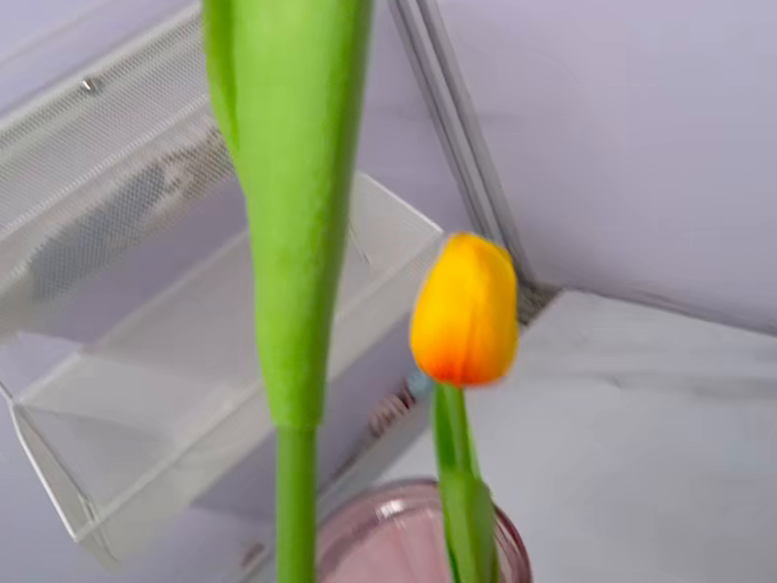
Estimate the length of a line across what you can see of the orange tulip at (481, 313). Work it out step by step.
Physical size: about 3.0 cm
Opposite edges: (418, 299), (517, 321)
Size in pixels = sqrt((517 - 418)^2 + (321 - 299)^2) = 101 px
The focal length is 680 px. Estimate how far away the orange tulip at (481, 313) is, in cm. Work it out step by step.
Distance = focal length * physical size / size in pixels = 680 * 3.0 / 101 = 20.2 cm
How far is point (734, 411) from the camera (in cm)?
49.2
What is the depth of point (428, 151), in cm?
71.1
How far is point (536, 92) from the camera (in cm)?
60.5
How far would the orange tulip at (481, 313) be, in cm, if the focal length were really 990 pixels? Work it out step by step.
Distance = focal length * physical size / size in pixels = 990 * 3.0 / 101 = 29.4 cm
